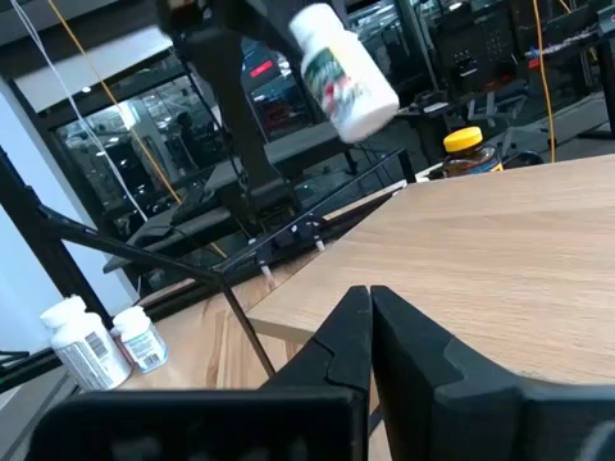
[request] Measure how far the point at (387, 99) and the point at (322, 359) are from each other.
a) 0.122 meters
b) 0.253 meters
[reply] b) 0.253 meters
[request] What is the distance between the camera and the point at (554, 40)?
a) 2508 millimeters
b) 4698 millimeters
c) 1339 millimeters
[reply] a) 2508 millimeters
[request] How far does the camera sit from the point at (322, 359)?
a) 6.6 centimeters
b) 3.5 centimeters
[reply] a) 6.6 centimeters
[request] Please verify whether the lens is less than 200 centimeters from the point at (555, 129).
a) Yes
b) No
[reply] b) No
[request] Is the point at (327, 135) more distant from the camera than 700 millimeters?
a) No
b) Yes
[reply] b) Yes
